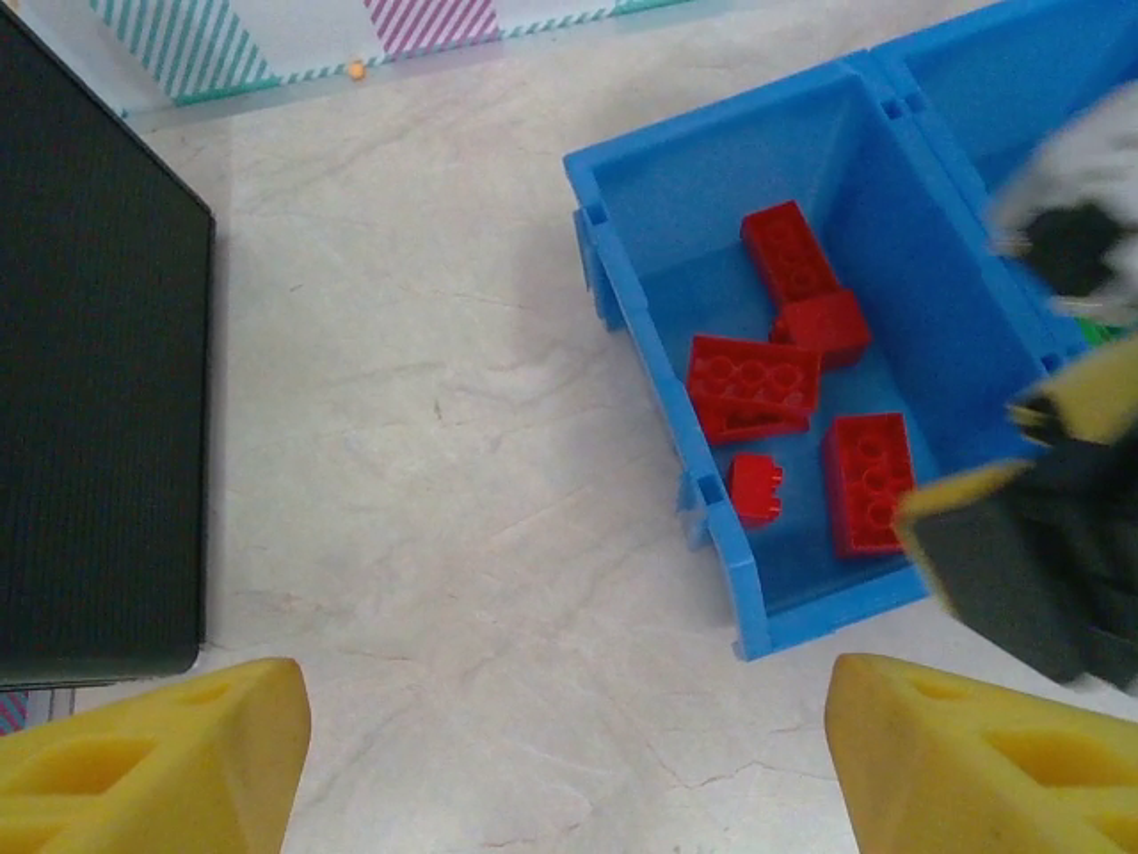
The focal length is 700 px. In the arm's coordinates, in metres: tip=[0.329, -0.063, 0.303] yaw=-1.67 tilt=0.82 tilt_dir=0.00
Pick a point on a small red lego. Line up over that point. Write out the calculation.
Small red lego: at (753, 475)
Spot straight below the gripper: (621, 692)
Offset right in the image ≈ 0.070 m
Offset up in the image ≈ 0.100 m
Image right, in the arm's axes = (cos(yaw), sin(yaw)) = (cos(-1.67), sin(-1.67)) = (-0.099, -0.995)
Image up, in the arm's axes = (-sin(yaw), cos(yaw)) = (0.995, -0.099)
Move = offset right · image right + offset up · image up = 0.070 · (-0.099, -0.995) + 0.100 · (0.995, -0.099) = (0.093, -0.080) m
New position = tip + move = (0.329, -0.063) + (0.093, -0.080) = (0.422, -0.143) m
Distance to move = √(0.093² + (-0.080)²) = 0.123 m
Lined up before the move (within 0.02 m)? 0.123 ≥ 0.02, so no
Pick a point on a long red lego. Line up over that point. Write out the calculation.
Long red lego: at (753, 390)
Spot straight below the gripper: (621, 692)
Offset right in the image ≈ 0.073 m
Offset up in the image ≈ 0.143 m
Image right, in the arm's axes = (cos(yaw), sin(yaw)) = (cos(-1.67), sin(-1.67)) = (-0.099, -0.995)
Image up, in the arm's axes = (-sin(yaw), cos(yaw)) = (0.995, -0.099)
Move = offset right · image right + offset up · image up = 0.073 · (-0.099, -0.995) + 0.143 · (0.995, -0.099) = (0.135, -0.087) m
New position = tip + move = (0.329, -0.063) + (0.135, -0.087) = (0.464, -0.150) m
Distance to move = √(0.135² + (-0.087)²) = 0.161 m
Lined up before the move (within 0.02 m)? 0.161 ≥ 0.02, so no
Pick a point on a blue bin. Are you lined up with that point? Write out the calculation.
Blue bin: at (836, 137)
Spot straight below the gripper: (621, 692)
Offset right in the image ≈ 0.122 m
Offset up in the image ≈ 0.262 m
Image right, in the arm's axes = (cos(yaw), sin(yaw)) = (cos(-1.67), sin(-1.67)) = (-0.099, -0.995)
Image up, in the arm's axes = (-sin(yaw), cos(yaw)) = (0.995, -0.099)
Move = offset right · image right + offset up · image up = 0.122 · (-0.099, -0.995) + 0.262 · (0.995, -0.099) = (0.249, -0.147) m
New position = tip + move = (0.329, -0.063) + (0.249, -0.147) = (0.578, -0.210) m
Distance to move = √(0.249² + (-0.147)²) = 0.289 m
Lined up (within 0.02 m)? 0.289 ≥ 0.02, so no
